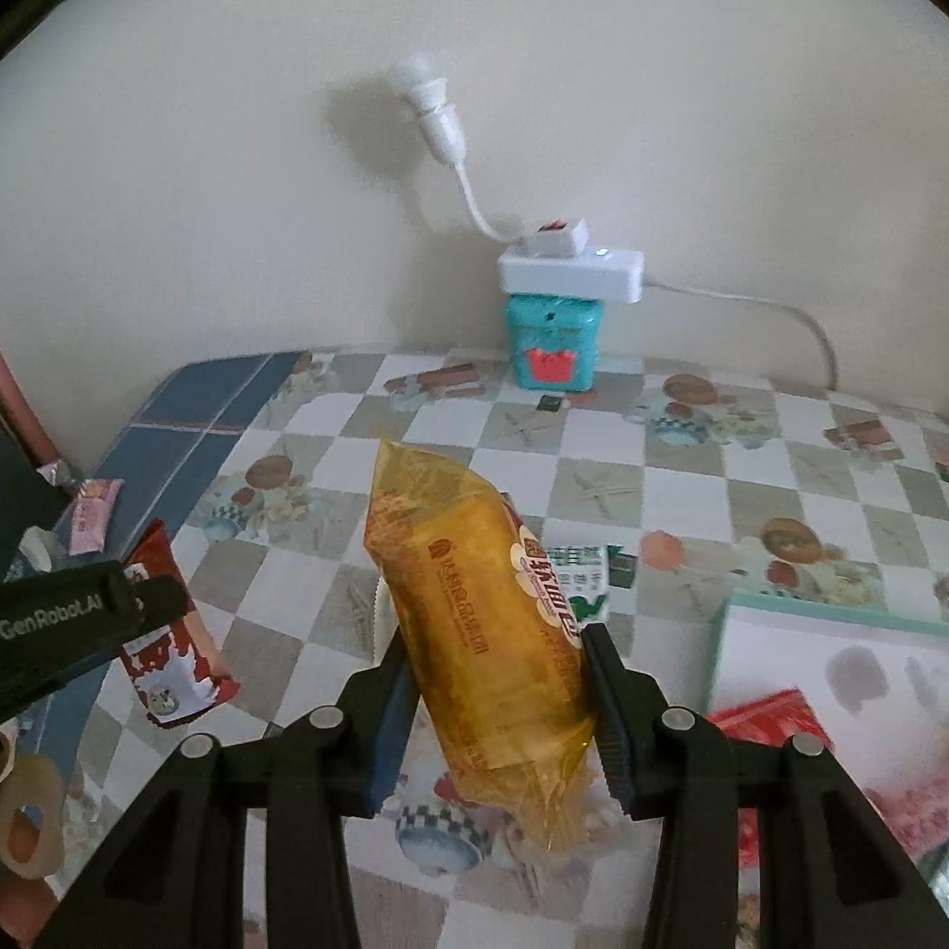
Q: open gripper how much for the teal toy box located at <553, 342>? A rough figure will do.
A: Looks like 73 mm.
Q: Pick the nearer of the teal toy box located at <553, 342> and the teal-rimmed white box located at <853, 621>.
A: The teal-rimmed white box sits closer.
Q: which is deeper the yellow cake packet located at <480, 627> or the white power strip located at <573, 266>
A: The white power strip is more distant.
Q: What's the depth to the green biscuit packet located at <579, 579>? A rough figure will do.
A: The depth is 250 mm.
